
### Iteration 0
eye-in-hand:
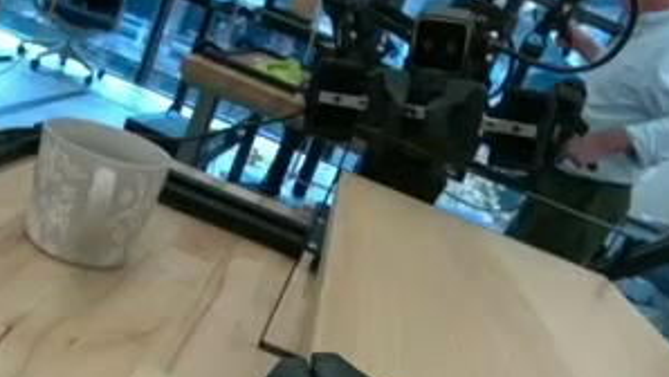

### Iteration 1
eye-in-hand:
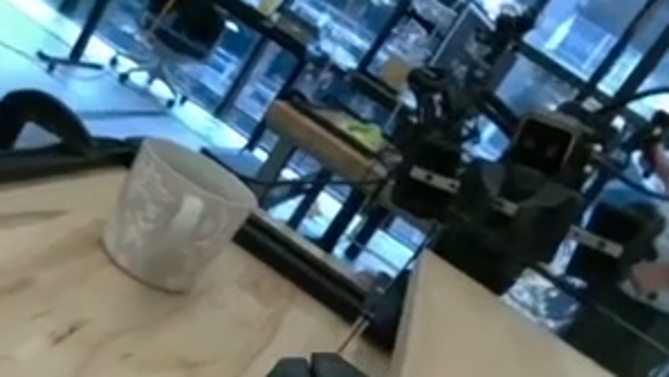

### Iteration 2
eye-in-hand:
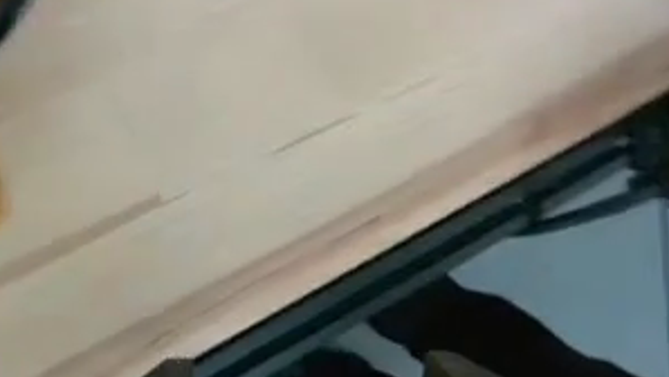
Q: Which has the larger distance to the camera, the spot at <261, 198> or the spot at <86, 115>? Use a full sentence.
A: For the spot at <261, 198> versus the spot at <86, 115>, the deeper object is the spot at <261, 198>.
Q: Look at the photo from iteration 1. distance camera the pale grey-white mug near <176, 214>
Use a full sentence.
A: Measured from the camera, the pale grey-white mug near <176, 214> is 53.1 cm away.
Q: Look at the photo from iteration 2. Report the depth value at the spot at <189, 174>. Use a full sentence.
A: The range from the camera to the spot at <189, 174> is 22.7 cm.
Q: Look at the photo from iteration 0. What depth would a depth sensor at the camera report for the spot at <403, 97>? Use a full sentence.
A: The camera is separated from the spot at <403, 97> by 55.7 cm.
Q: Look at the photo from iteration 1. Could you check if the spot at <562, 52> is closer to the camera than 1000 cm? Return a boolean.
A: True
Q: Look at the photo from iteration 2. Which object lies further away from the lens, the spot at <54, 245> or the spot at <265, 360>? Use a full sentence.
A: Of the pair the spot at <54, 245> and the spot at <265, 360>, the one farther out is the spot at <265, 360>.
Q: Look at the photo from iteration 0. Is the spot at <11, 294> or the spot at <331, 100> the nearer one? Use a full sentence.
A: Out of the spot at <11, 294> and the spot at <331, 100>, closest to the camera is the spot at <11, 294>.
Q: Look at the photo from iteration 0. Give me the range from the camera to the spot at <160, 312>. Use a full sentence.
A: The spot at <160, 312> has a depth from the camera of 52.1 cm.
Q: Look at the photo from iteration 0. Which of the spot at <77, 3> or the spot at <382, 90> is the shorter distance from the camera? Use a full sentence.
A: Weighing the spot at <77, 3> against the spot at <382, 90> for camera distance, the nearer is the spot at <382, 90>.
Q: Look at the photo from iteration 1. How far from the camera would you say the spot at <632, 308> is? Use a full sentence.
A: The z-distance from the camera to the spot at <632, 308> is 232.6 cm.
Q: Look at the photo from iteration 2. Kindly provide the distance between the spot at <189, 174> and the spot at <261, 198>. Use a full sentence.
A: Measured point to point, the spot at <189, 174> and the spot at <261, 198> are 2.7 cm apart.
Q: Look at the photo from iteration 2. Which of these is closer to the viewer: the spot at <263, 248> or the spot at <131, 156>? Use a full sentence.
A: Looking at the spot at <263, 248> and the spot at <131, 156>, the camera sits closer to the spot at <131, 156>.
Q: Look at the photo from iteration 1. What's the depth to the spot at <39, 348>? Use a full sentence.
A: The spot at <39, 348> sits 39.1 cm from the camera.
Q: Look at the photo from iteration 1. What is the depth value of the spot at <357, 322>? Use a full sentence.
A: The spot at <357, 322> has a depth from the camera of 76.6 cm.
